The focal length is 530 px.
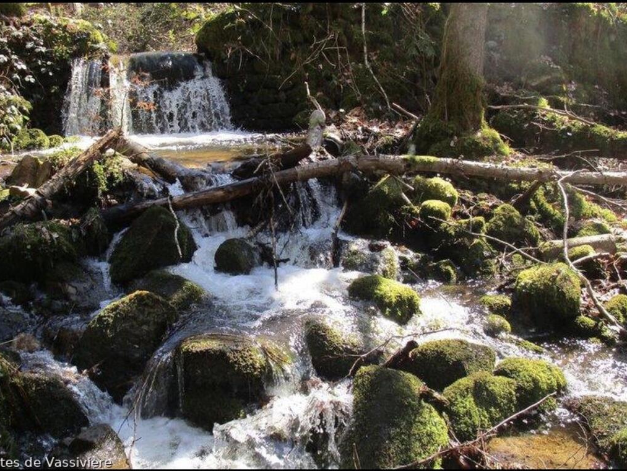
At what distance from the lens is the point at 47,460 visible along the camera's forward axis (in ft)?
13.4

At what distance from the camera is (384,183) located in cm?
820

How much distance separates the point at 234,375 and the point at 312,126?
4.47 metres

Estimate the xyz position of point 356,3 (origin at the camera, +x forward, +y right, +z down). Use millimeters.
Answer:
(14152, 1157, -6203)

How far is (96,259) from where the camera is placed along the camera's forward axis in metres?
6.86

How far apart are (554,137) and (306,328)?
7744mm

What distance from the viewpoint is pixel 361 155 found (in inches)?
323

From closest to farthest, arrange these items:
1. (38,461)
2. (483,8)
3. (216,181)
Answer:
1. (38,461)
2. (216,181)
3. (483,8)

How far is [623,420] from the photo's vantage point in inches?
177

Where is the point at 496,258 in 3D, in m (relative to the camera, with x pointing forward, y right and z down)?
(7.52, 2.58, 0.32)

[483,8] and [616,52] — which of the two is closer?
[483,8]

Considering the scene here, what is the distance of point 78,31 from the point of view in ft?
42.4

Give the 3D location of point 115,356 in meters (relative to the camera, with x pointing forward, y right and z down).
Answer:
(5.00, -1.88, 1.15)

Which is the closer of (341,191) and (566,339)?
(566,339)

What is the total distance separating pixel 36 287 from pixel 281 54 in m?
9.69

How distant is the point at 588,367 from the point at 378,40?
437 inches

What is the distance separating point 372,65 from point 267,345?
1045 centimetres

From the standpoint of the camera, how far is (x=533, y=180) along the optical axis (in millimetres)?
7977

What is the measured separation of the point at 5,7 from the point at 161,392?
11.9m

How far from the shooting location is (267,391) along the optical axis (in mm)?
4748

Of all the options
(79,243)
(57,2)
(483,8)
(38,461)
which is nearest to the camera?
(38,461)

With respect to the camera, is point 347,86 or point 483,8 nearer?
point 483,8

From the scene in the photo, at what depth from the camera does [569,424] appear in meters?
4.63
